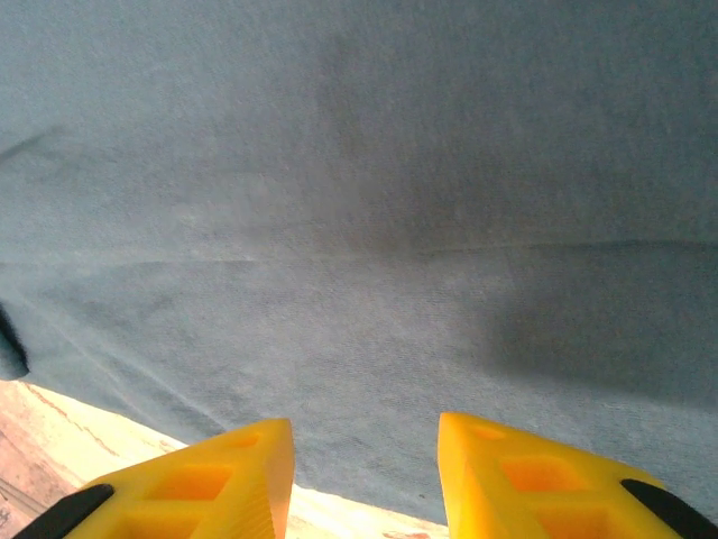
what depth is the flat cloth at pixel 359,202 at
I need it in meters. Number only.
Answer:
0.110
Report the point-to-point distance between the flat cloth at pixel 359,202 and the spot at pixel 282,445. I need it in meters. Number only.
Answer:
0.059
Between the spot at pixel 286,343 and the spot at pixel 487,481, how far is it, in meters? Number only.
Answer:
0.096
